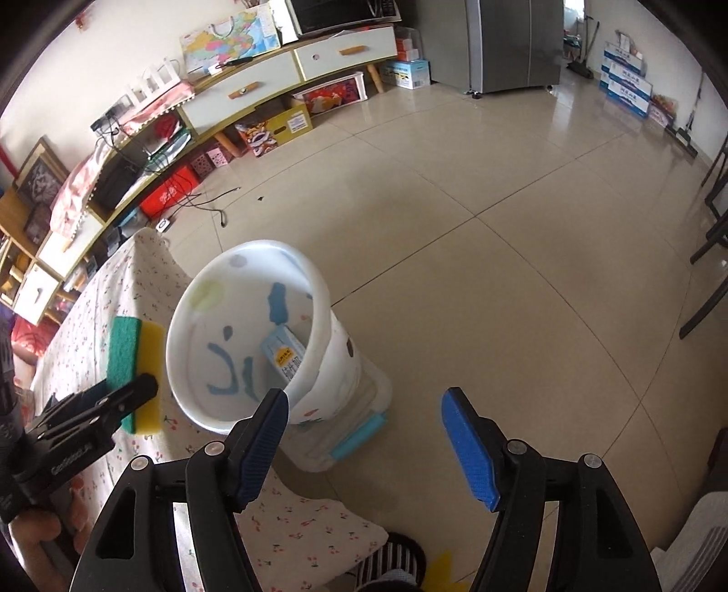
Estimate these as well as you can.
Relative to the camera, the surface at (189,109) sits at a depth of 66.2 cm.
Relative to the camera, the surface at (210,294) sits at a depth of 28.6 cm.
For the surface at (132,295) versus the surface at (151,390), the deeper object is the surface at (132,295).
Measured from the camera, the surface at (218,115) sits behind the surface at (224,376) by 43.9 cm.
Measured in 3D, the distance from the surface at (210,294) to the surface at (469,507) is 50.3 cm.
